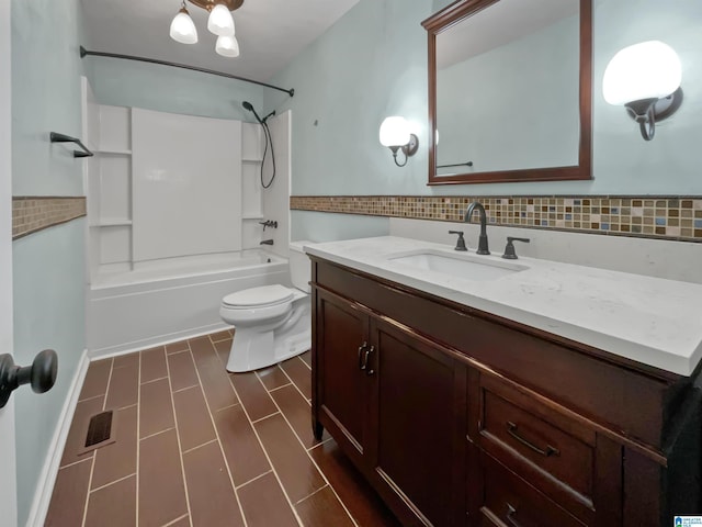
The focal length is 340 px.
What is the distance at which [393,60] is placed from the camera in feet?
6.24

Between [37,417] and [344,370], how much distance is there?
44.4 inches

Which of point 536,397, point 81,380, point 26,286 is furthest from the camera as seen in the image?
point 81,380

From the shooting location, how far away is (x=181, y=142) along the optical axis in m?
3.28

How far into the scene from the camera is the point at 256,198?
3832 mm

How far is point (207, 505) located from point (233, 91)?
143 inches

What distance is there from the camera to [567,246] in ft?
3.85

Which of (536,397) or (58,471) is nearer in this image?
(536,397)

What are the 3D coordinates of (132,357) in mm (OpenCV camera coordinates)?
(-1574, 674, 2428)

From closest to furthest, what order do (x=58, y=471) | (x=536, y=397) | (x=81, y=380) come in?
1. (x=536, y=397)
2. (x=58, y=471)
3. (x=81, y=380)

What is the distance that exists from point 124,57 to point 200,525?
9.37ft

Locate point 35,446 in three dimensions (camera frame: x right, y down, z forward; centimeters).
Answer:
(-112, 65, 120)

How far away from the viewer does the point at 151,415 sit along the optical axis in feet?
5.77

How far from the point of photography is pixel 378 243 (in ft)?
5.41

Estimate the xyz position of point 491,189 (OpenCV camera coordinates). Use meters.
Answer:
(0.60, -0.31, 1.43)

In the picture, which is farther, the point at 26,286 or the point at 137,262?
the point at 137,262

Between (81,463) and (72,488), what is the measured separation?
0.45ft

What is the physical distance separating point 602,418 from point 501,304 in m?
0.25

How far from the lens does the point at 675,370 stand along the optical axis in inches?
19.4

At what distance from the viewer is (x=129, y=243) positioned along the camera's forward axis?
10.4 feet

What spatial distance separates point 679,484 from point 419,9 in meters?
2.02

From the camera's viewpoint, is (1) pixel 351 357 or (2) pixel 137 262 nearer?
(1) pixel 351 357

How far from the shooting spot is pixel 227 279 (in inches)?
114
